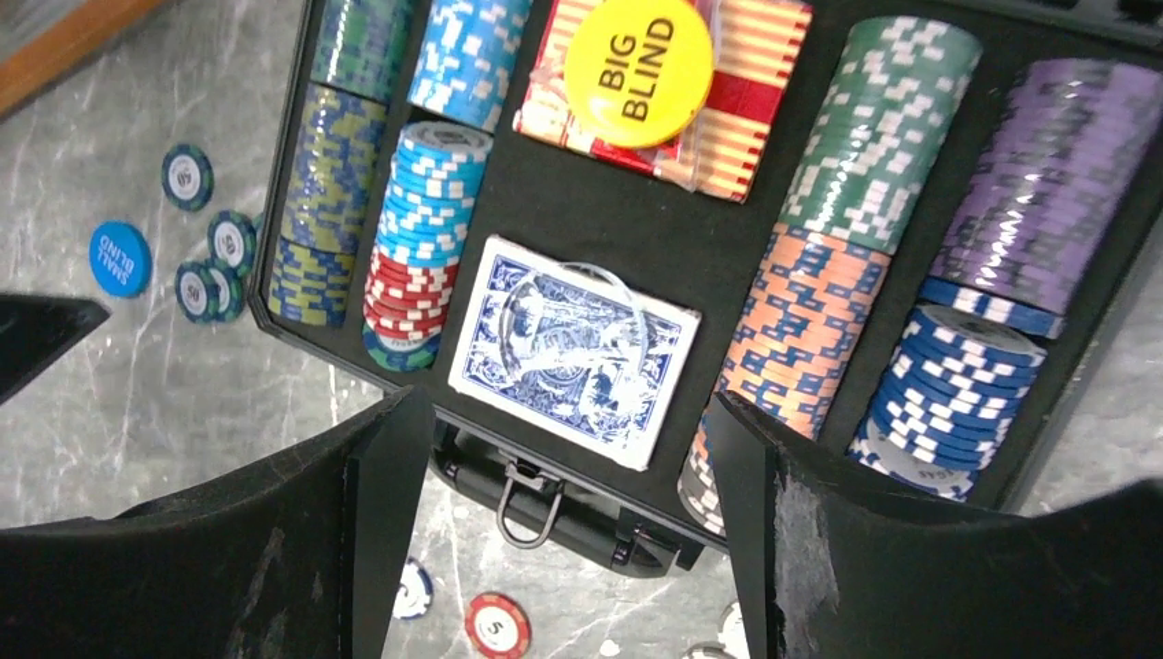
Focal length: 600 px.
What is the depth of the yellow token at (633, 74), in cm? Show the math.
Actual size ≈ 4.9 cm
Edge pixels: (564, 74), (712, 74)
Size in pixels = 712 − 564 = 148 px
Distance = focal length × actual size ÷ size in pixels = 600 × 4.9 ÷ 148 = 19.9 cm
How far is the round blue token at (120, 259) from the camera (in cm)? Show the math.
Actual size ≈ 4.8 cm
Edge pixels: (120, 223), (120, 297)
Size in pixels = 297 − 223 = 74 px
Distance = focal length × actual size ÷ size in pixels = 600 × 4.8 ÷ 74 = 38.9 cm
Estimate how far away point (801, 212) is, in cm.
19.2
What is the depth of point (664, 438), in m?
0.230
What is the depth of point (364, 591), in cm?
10.5
